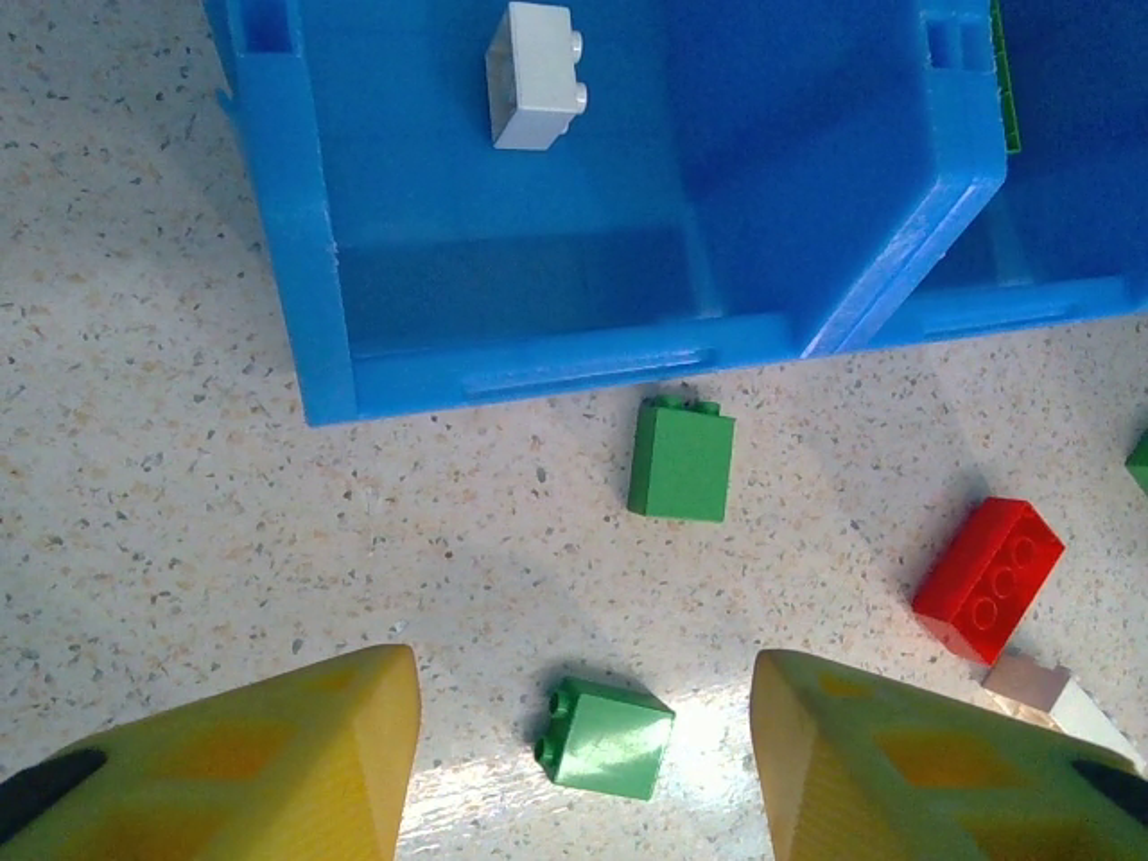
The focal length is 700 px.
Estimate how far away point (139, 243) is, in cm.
20.2
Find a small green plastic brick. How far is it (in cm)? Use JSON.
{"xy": [603, 743], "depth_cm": 23.5}
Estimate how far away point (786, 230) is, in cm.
20.0
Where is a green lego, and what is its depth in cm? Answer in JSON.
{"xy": [684, 443], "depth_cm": 24.5}
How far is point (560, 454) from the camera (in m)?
0.24
